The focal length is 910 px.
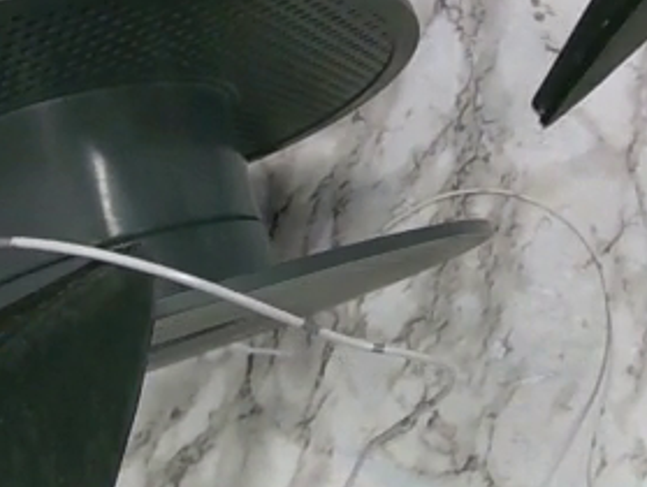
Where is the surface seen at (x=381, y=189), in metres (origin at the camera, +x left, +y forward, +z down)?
(-0.025, 0.374, -0.023)

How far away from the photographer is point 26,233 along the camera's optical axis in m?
0.230

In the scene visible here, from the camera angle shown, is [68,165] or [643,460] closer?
[68,165]

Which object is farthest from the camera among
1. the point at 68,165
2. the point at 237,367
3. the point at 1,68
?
the point at 237,367

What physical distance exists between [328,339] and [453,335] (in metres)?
0.050

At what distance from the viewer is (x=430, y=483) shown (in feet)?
1.181

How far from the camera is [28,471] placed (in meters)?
0.115

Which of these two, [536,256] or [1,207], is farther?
[536,256]

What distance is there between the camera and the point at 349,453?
359mm

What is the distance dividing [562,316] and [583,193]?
5.4cm

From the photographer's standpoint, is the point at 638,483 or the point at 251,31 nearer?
the point at 251,31

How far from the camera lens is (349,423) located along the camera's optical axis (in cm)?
36.1

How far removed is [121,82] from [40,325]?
12.3 cm

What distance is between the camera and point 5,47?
194 millimetres

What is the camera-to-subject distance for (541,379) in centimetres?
36.8

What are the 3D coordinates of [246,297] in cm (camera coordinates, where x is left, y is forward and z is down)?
(1.7, 22.3, 1.2)

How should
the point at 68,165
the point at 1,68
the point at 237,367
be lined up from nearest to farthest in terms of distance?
the point at 1,68
the point at 68,165
the point at 237,367

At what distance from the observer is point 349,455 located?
1.179ft

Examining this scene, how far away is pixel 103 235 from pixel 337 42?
3.09 inches

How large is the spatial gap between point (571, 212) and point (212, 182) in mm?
191

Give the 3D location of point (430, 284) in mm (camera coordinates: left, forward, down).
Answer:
(-44, 370, 16)

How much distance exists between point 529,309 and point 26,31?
0.243 meters

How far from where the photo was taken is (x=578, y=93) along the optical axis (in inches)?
7.47
